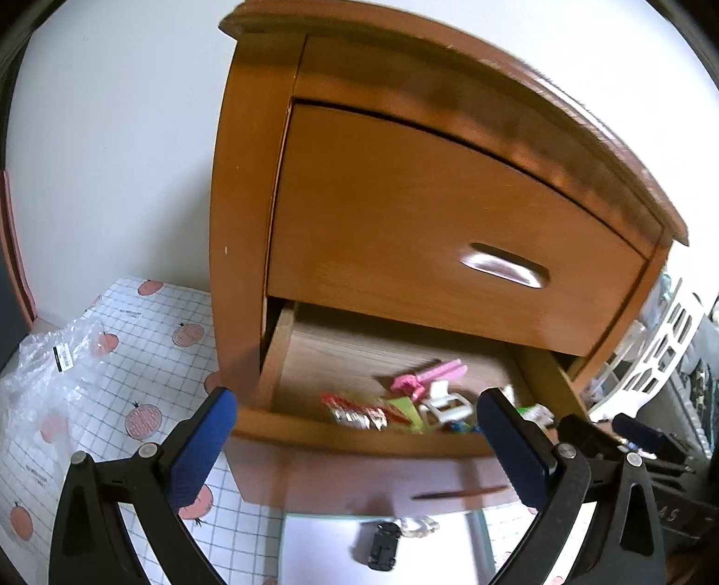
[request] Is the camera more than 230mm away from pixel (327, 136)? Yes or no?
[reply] no
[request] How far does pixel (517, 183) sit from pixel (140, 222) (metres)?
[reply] 0.746m
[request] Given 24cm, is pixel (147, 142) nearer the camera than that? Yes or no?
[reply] no
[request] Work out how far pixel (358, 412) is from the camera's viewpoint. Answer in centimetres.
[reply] 15.5cm
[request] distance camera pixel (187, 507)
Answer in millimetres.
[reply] 240mm
